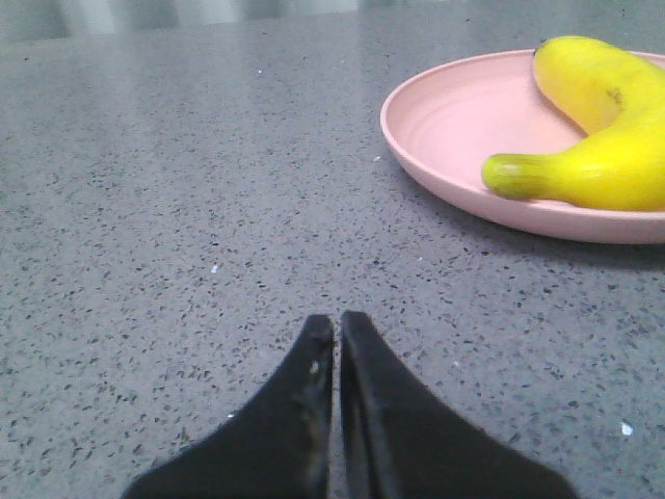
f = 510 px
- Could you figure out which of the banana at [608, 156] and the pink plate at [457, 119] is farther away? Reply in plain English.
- Of the two, the banana at [608, 156] and the pink plate at [457, 119], the farther is the pink plate.
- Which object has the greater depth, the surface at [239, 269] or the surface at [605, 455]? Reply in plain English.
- Of the surface at [239, 269] and the surface at [605, 455], the more distant from the viewpoint is the surface at [239, 269].
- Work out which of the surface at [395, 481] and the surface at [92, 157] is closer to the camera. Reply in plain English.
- Checking the surface at [395, 481] against the surface at [92, 157], the one with less depth is the surface at [395, 481].
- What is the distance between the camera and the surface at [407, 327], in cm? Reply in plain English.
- The depth of the surface at [407, 327] is 18.3 cm.
